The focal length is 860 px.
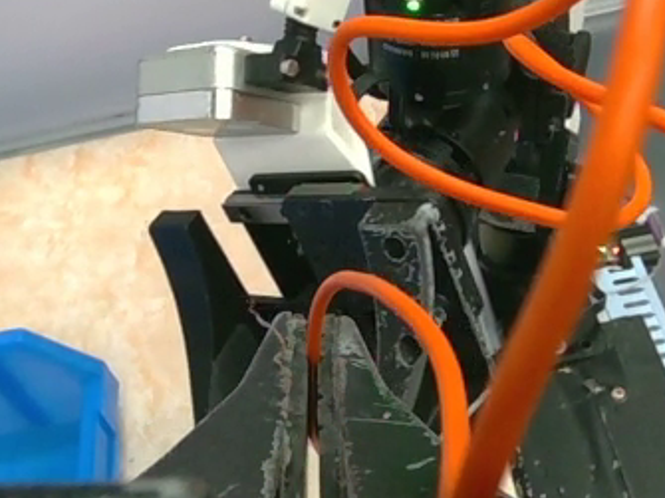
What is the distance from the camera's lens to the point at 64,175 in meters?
0.802

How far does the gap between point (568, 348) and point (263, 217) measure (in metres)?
0.360

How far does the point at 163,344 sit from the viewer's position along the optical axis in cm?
67.0

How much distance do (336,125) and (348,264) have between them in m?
0.047

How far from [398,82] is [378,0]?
1.30 inches

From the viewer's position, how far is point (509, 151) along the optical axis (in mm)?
358

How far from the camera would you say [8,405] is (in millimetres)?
607

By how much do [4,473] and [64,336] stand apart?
4.57 inches

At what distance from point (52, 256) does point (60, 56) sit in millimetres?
212

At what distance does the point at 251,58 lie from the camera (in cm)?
25.4

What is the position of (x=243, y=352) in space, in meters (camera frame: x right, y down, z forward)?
(-0.034, 0.039, 0.323)

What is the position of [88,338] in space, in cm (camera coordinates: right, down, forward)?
(-19.6, 7.1, 68.4)

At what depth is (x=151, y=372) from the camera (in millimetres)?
657

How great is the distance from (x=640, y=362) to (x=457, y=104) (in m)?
0.338

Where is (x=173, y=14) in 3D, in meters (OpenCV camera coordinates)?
(-0.151, -0.222, 0.803)

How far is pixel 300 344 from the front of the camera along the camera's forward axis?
0.128 m

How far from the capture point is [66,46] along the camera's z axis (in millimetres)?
814

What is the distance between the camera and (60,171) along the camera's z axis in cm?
80.5
